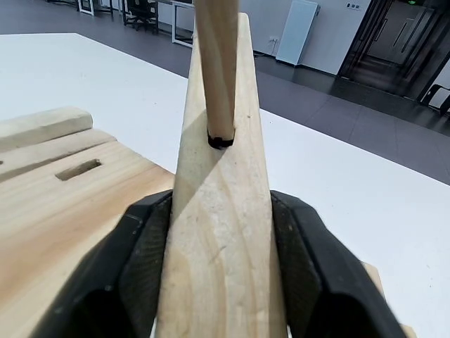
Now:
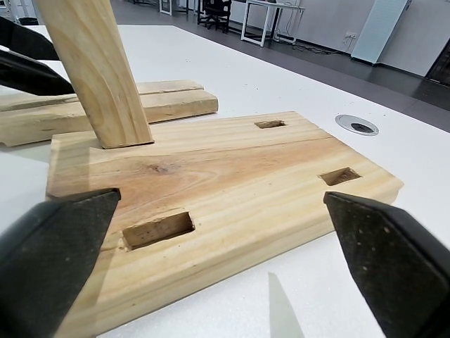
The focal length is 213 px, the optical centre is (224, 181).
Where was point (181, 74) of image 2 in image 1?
[73, 93]
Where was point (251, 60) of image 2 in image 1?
[159, 72]
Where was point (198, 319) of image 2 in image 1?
out of view
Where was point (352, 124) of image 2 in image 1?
hidden
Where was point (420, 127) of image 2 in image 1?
[301, 131]
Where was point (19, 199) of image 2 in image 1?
out of view
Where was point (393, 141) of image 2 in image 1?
[274, 148]
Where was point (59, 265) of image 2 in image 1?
on the gripper
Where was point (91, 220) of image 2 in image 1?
on the gripper
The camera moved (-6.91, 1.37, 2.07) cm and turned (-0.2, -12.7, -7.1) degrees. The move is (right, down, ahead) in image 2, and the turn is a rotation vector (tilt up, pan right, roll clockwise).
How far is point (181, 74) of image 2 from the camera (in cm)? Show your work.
In image 1: (73, 93)
Lens distortion: small
Corrected for the turn = (73, 93) rotated by (0.2, 12.7, 7.1) degrees = (145, 89)
Parallax in x = 145 - 181 = -36 px
Pixels from centre = 145 - 224 = -79 px
Depth = (focal length * move right - pixels from centre * move ahead) / parallax = (213 * (-6.91) - (-79) * 2.07) / (-36) = (-1471.83 - (-163.53)) / (-36) = -1308.3 / (-36) = 36.3 cm
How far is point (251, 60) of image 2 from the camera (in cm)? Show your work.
In image 1: (159, 72)
Lens distortion: small
Corrected for the turn = (159, 72) rotated by (0.2, 12.7, 7.1) degrees = (221, 71)
Parallax in x = 221 - 251 = -30 px
Pixels from centre = 221 - 224 = -3 px
Depth = (focal length * move right - pixels from centre * move ahead) / parallax = (213 * (-6.91) - (-3) * 2.07) / (-30) = (-1471.83 - (-6.21)) / (-30) = -1465.62 / (-30) = 48.9 cm
